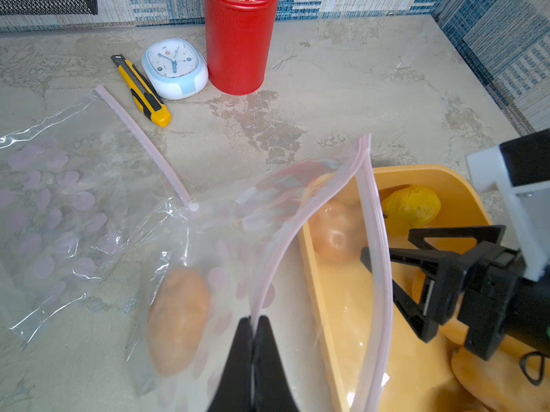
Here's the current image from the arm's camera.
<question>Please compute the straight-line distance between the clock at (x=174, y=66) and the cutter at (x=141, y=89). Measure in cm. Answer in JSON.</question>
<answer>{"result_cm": 6.4}</answer>
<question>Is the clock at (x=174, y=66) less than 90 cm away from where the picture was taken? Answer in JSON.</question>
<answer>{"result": true}</answer>
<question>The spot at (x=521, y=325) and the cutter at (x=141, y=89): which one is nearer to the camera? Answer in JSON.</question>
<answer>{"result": "spot at (x=521, y=325)"}</answer>
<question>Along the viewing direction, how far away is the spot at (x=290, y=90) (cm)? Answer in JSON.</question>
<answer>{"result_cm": 43.6}</answer>
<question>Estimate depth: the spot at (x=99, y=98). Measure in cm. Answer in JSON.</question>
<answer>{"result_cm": 34.8}</answer>
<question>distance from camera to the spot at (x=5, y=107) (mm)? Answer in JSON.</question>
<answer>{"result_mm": 310}</answer>
